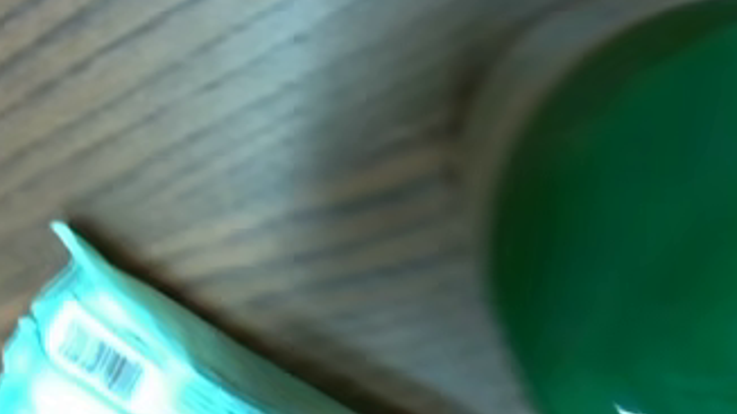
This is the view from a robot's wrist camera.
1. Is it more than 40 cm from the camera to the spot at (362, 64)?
nope
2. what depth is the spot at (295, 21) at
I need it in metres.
Its depth is about 0.165 m.
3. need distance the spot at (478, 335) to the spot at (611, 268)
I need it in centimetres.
About 9.4 cm, straight-line.
